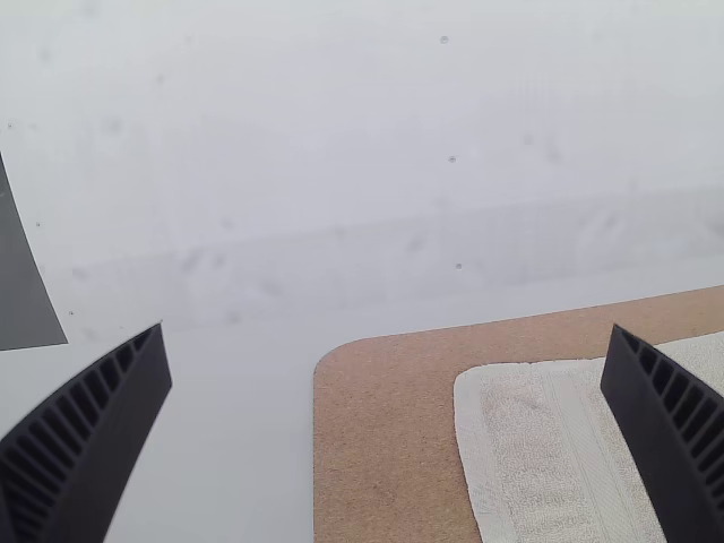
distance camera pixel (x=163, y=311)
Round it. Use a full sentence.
From where the picture was taken, pixel (x=163, y=311) is about 32 inches away.
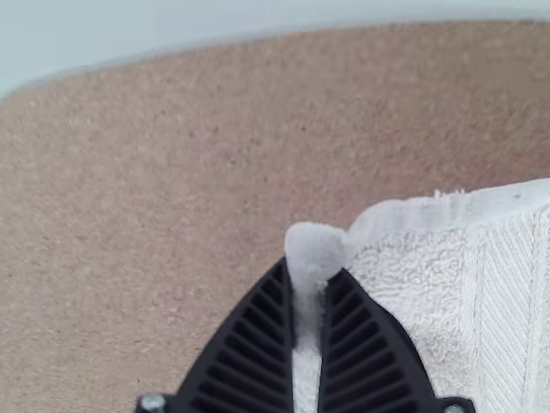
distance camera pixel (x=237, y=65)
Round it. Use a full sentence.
From where the picture was taken, pixel (x=237, y=65) is about 7 inches away.
